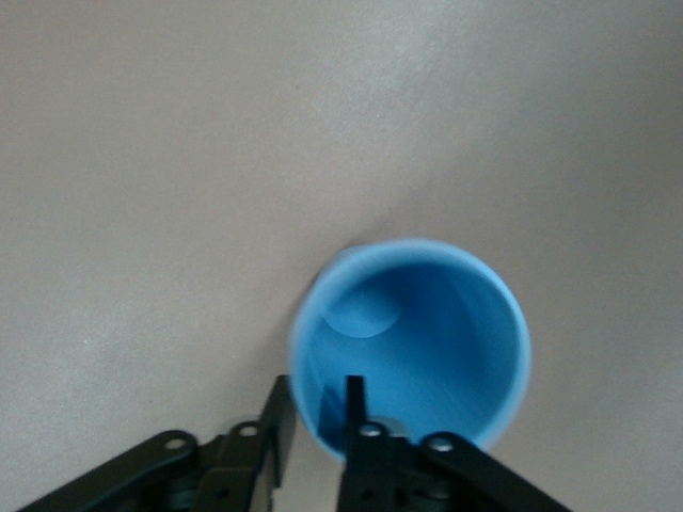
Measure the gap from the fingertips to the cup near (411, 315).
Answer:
8.4 cm
